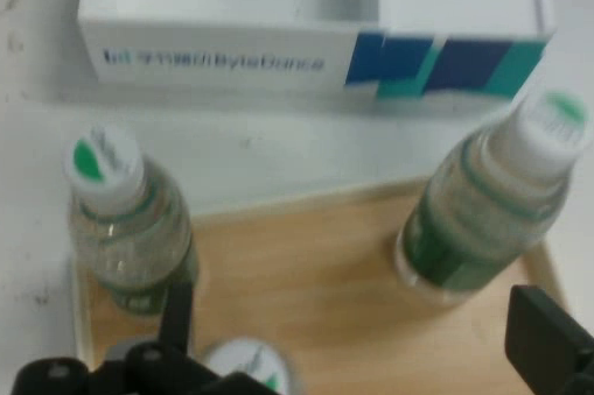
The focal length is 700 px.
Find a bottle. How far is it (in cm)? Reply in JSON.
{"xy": [494, 197], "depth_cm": 32.1}
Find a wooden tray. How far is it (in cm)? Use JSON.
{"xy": [297, 275], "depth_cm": 45.8}
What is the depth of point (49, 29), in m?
0.537
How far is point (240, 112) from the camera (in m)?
0.507
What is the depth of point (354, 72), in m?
0.481
